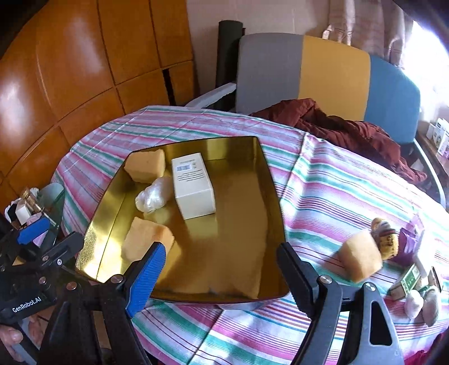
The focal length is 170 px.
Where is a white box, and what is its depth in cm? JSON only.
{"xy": [194, 190], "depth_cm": 23.3}
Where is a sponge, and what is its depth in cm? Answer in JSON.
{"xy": [144, 166], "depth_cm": 30.5}
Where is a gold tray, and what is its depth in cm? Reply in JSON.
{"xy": [228, 245], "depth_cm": 23.2}
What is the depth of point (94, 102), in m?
0.623
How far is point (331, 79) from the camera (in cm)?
57.8
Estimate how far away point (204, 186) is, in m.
0.236
